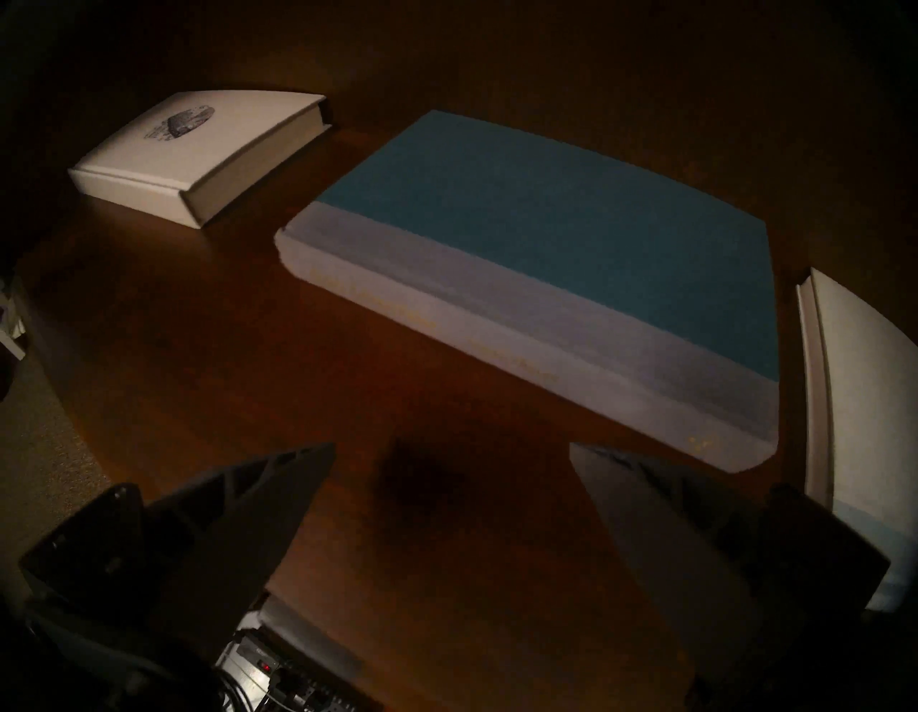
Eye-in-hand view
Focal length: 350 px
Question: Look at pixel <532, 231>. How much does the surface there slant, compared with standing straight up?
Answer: ~89°

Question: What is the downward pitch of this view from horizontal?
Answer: ~59°

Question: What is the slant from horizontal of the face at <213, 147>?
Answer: ~1°

